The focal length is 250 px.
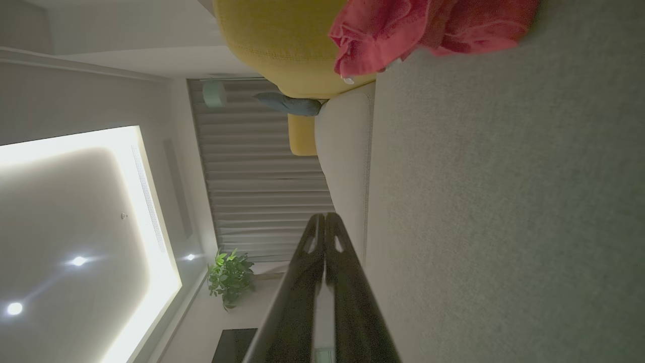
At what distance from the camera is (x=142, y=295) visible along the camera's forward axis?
278.5cm

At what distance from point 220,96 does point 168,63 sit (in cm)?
83.0

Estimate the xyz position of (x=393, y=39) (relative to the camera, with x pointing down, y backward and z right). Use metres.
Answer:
(-0.091, -0.137, 0.039)

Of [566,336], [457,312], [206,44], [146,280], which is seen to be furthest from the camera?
[146,280]

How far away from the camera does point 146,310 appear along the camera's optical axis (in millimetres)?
2831

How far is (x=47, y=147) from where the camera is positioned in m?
1.759

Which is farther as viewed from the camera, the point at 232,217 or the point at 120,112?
the point at 232,217

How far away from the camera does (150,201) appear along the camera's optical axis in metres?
2.937

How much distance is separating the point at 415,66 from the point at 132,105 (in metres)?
3.512

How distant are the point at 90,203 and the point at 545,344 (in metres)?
3.004

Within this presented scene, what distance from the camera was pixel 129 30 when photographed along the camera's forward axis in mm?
1552

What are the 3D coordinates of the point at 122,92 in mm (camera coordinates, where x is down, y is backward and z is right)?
(-1178, -2585, -2156)

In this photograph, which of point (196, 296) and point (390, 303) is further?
point (196, 296)

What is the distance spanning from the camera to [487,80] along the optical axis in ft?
0.477

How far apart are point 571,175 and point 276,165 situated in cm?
394.9

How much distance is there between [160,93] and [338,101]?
11.052 feet

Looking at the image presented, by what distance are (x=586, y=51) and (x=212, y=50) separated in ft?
6.970

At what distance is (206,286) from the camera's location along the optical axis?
3.976 meters

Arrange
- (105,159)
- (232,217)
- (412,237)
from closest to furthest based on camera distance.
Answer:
1. (412,237)
2. (105,159)
3. (232,217)

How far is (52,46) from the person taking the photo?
1545mm

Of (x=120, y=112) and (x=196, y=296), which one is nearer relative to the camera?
(x=120, y=112)

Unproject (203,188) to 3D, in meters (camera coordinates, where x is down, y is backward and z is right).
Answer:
(-0.214, -3.955, -1.914)

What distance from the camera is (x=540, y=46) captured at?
4.44 inches
